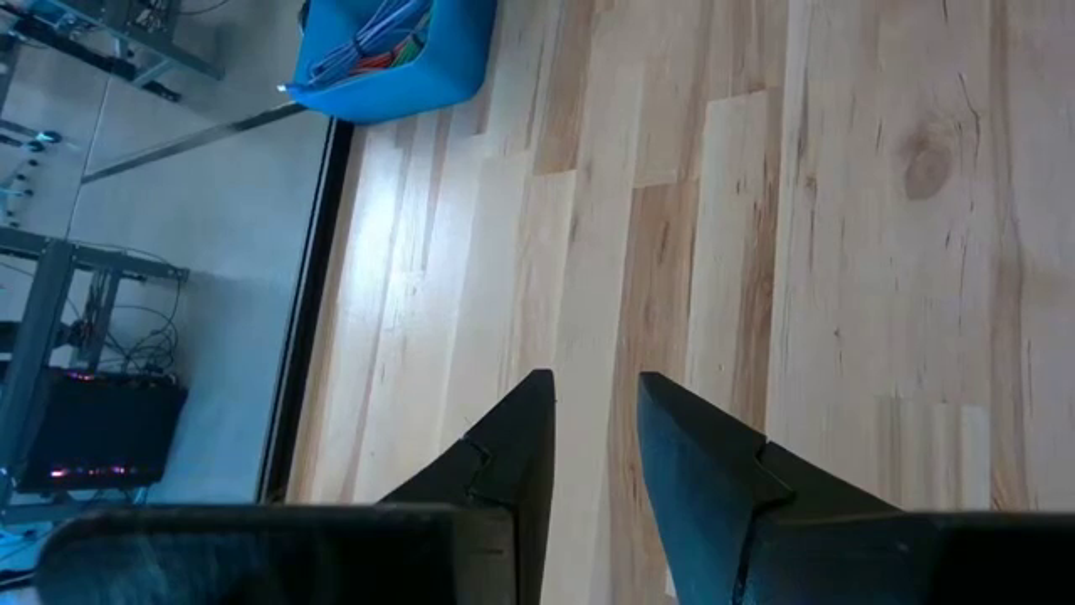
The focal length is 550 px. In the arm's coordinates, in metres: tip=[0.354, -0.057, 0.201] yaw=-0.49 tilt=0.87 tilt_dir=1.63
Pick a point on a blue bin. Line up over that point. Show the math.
Blue bin: pixel (434, 83)
Going straight down, the gripper lands at: (778, 467)
Gap right in the image ≈ -0.201 m
Gap up in the image ≈ 0.298 m
Image right, in the arm's axes = (cos(yaw), sin(yaw)) = (cos(-0.49), sin(-0.49)) = (0.882, -0.471)
Image up, in the arm's axes = (-sin(yaw), cos(yaw)) = (0.471, 0.882)
Move = gap right * image right + gap up * image up = -0.201 * (0.882, -0.471) + 0.298 * (0.471, 0.882) = (-0.037, 0.358) m
New position = tip + move = (0.354, -0.057) + (-0.037, 0.358) = (0.317, 0.301) m
Distance to move = sqrt((-0.037)^2 + 0.358^2) = 0.360 m
Lined up before the move (within 0.02 m)? 0.360 >= 0.02, so no
